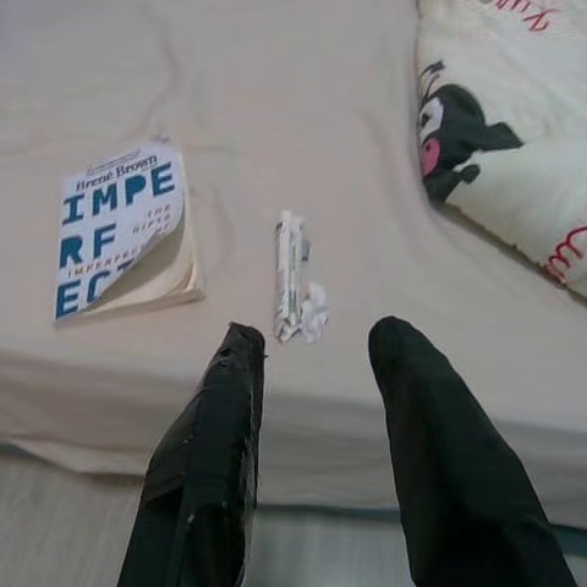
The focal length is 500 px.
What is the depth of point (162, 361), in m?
0.45
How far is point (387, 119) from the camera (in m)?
0.61
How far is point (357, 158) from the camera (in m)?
0.58
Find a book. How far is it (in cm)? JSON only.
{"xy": [129, 250], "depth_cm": 48.9}
